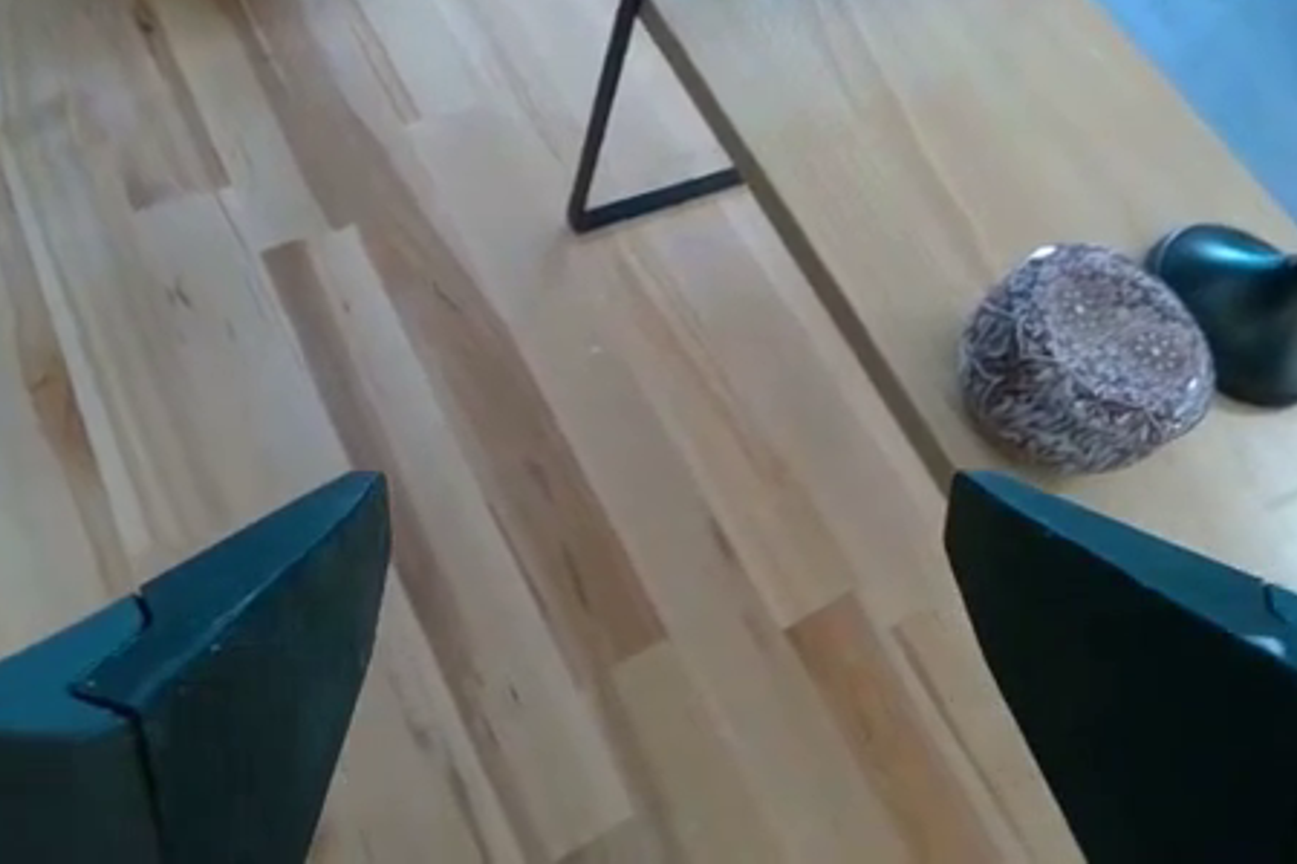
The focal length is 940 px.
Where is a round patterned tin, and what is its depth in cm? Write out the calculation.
Position in the image: (1084, 353)
Opposite edges: (994, 440), (1171, 292)
Apparent size = sqrt((1171 - 994)^2 + (440 - 292)^2) = 231 px
True size: about 6.5 cm
Depth = focal length * true size / apparent size = 940 * 6.5 / 231 = 26.5 cm
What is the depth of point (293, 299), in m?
0.413
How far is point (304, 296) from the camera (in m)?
0.414
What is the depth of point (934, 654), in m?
0.393
